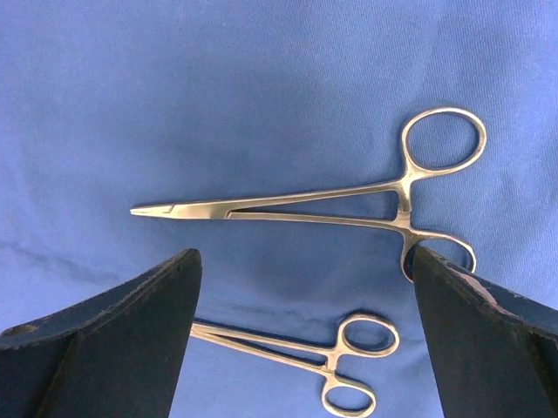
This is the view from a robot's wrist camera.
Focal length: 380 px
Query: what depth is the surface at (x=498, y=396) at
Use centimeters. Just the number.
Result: 7.8
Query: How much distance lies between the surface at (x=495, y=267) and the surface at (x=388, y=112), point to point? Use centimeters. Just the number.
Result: 7.2
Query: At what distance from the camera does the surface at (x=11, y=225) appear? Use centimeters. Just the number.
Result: 18.2
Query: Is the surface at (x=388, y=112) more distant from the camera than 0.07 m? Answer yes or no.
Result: yes
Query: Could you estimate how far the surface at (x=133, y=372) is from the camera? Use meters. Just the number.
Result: 0.095
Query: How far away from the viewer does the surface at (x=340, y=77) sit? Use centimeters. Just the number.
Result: 13.1
